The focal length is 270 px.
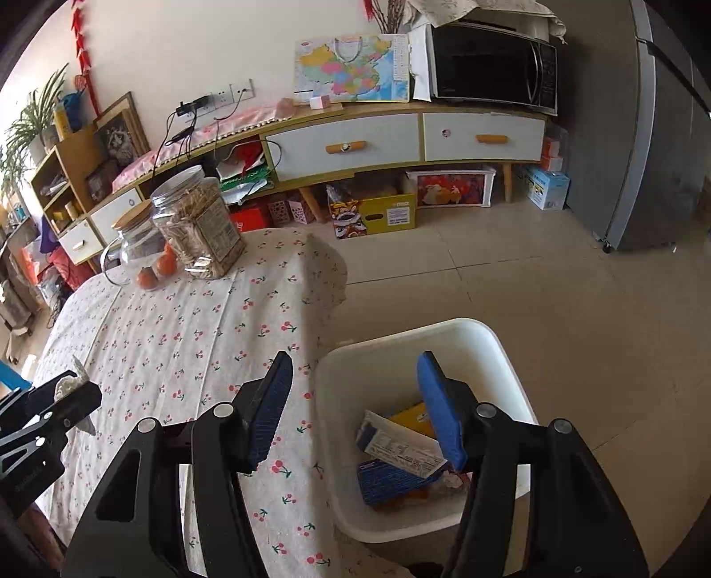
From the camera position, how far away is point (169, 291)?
0.363m

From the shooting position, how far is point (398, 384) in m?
0.385

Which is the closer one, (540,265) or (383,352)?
(383,352)

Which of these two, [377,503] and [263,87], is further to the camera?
[263,87]

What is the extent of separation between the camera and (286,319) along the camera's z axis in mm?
299

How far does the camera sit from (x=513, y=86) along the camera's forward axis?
560mm

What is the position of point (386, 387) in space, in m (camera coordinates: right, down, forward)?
(0.046, 0.142, 0.383)

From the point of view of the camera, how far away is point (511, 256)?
74.9cm

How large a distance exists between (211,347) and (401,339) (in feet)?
0.729

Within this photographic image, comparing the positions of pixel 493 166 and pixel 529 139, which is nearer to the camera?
pixel 529 139

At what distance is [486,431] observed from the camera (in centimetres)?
6.4

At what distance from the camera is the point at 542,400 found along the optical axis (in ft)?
1.476

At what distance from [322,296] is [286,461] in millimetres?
247

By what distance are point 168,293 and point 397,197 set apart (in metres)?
0.692

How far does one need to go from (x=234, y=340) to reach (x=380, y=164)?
2.396 ft

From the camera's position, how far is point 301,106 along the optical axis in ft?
2.644

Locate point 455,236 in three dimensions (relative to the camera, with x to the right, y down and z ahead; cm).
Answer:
(32.6, -17.5, 84.3)
